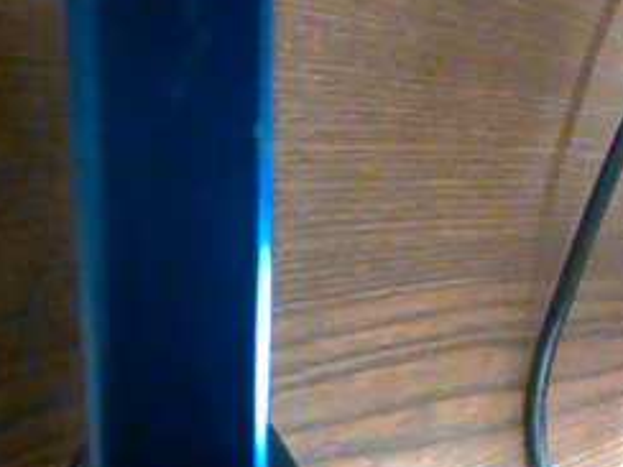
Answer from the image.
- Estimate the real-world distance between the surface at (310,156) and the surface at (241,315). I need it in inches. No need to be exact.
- They're about 4 inches apart.
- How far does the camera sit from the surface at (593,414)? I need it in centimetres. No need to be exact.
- Its depth is about 26 centimetres.
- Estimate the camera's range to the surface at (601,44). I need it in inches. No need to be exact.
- Its depth is about 9 inches.
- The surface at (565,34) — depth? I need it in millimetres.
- About 212 millimetres.
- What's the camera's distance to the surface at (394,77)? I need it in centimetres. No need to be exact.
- Looks like 16 centimetres.
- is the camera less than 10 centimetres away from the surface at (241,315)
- Yep.
